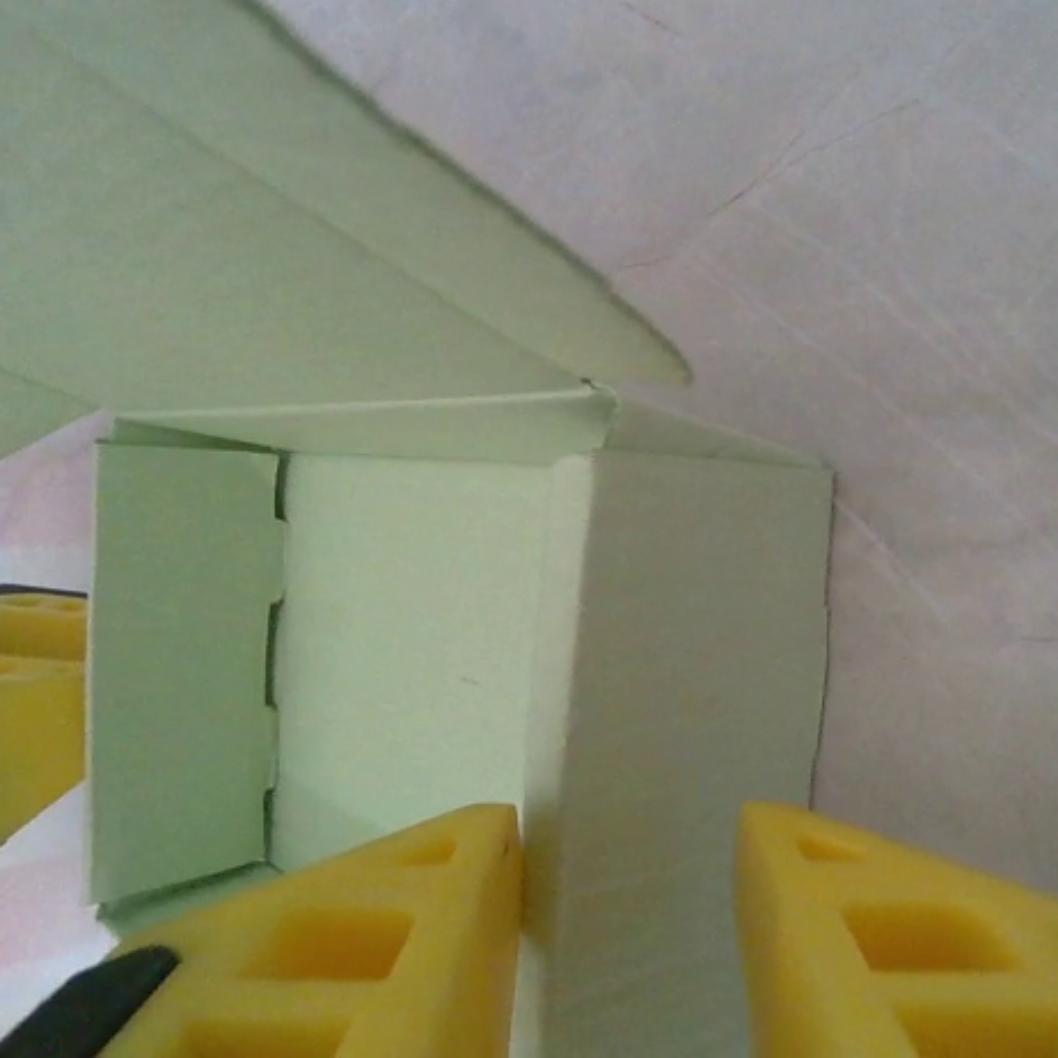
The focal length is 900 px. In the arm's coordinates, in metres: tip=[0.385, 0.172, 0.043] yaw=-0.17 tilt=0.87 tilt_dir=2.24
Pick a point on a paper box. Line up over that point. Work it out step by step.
Paper box: at (420, 575)
Spot straight below the gripper: (628, 850)
Error right in the picture ≈ -0.080 m
Error up in the picture ≈ 0.029 m
Picture right, in the arm's axes = (cos(yaw), sin(yaw)) = (cos(-0.17), sin(-0.17)) = (0.986, -0.169)
Picture up, in the arm's axes = (-sin(yaw), cos(yaw)) = (0.169, 0.986)
Move = error right × picture right + error up × picture up = -0.080 × (0.986, -0.169) + 0.029 × (0.169, 0.986) = (-0.074, 0.042) m
New position = tip + move = (0.385, 0.172) + (-0.074, 0.042) = (0.311, 0.214) m
Length of the move = √((-0.074)² + 0.042²) = 0.085 m
Lined up already (within 0.02 m)? 0.085 ≥ 0.02, so no
